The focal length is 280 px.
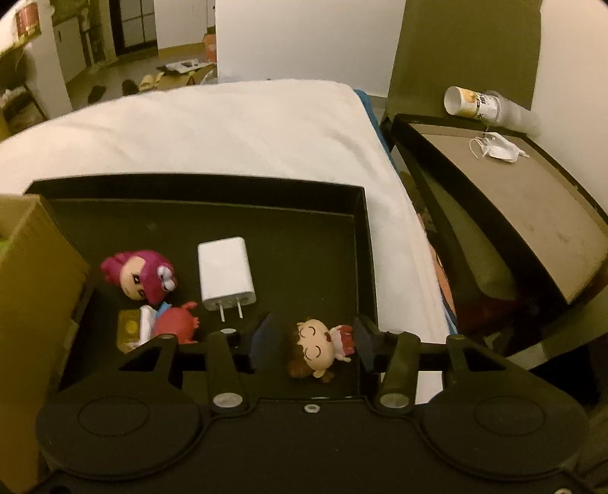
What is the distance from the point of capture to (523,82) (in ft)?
1.516

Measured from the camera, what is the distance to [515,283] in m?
0.250

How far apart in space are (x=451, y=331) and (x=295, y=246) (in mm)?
144

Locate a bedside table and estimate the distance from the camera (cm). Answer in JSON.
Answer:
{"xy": [505, 198], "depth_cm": 34.1}

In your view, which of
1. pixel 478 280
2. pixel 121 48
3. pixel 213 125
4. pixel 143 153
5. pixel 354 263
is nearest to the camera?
pixel 354 263

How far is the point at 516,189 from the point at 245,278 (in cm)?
42.9

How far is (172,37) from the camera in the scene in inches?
68.68

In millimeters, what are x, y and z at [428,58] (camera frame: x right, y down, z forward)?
(234, -385, 441)

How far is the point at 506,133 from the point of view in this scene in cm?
49.0

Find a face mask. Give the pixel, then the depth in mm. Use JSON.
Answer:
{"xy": [498, 150], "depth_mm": 411}

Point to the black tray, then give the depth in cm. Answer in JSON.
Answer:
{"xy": [361, 236], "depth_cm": 22.5}

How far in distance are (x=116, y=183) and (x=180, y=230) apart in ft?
0.330

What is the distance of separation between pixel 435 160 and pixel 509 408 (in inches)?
13.59

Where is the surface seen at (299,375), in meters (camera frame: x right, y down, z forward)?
(-0.007, 0.073, 0.155)

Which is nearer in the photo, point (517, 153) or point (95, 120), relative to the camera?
point (95, 120)

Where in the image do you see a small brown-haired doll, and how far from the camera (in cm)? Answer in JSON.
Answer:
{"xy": [317, 348], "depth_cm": 15.5}

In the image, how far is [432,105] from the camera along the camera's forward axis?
0.499m

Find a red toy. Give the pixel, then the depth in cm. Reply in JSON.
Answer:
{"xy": [175, 323], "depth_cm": 16.0}

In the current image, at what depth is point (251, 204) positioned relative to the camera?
10.04 inches

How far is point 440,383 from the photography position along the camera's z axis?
162 mm

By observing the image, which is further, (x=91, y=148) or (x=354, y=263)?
(x=91, y=148)

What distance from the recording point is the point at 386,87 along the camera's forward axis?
134.1cm

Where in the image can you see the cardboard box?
(34, 266)
